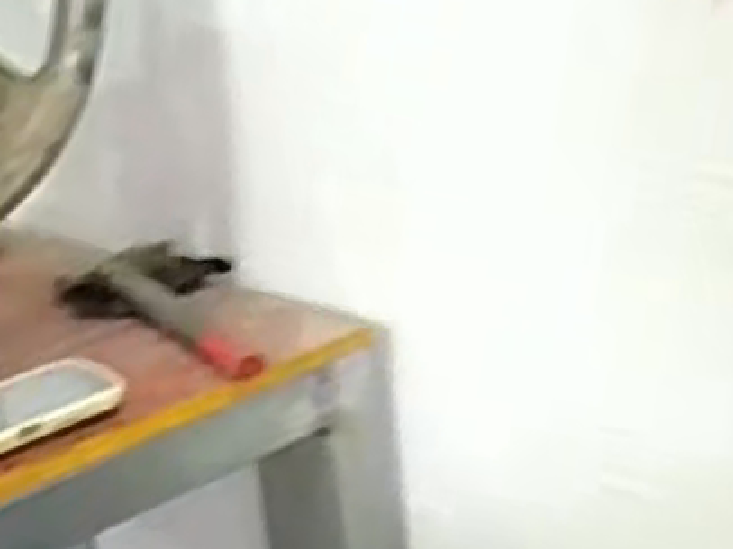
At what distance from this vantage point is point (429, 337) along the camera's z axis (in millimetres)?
973

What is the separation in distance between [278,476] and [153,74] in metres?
0.360

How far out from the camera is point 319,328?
0.972 metres

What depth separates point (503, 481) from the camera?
967mm

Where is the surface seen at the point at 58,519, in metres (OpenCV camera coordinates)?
(-0.191, 0.152, 0.820)

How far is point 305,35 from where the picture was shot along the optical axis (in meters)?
0.994

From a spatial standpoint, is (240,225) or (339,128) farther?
(240,225)

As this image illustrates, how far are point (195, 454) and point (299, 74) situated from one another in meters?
0.302

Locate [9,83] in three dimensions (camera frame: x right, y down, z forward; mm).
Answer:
(-239, -127, 900)

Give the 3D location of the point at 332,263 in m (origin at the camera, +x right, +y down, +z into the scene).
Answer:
(-0.026, -0.008, 1.021)

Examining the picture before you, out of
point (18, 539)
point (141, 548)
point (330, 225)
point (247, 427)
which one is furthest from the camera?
point (141, 548)

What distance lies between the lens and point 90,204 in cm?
129.6

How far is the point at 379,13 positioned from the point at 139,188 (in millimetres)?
365

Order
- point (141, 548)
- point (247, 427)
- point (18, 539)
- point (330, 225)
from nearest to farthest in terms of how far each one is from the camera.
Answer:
point (18, 539) < point (247, 427) < point (330, 225) < point (141, 548)

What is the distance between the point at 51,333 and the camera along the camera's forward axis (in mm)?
1036

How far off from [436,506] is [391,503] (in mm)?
36

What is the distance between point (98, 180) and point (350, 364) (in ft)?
1.383

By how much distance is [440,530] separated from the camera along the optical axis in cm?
103.9

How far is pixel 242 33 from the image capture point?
105.0 cm

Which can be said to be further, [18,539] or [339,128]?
[339,128]

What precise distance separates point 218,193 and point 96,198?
213 millimetres

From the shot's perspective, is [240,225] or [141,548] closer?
[240,225]

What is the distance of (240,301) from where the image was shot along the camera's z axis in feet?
3.355
